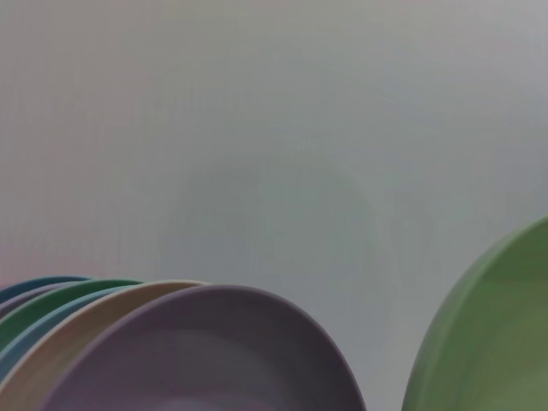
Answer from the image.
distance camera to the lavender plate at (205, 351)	0.233m.
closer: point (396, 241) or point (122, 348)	Point (122, 348).
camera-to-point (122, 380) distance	0.209m.
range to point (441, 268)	0.456m.
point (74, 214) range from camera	0.404m.
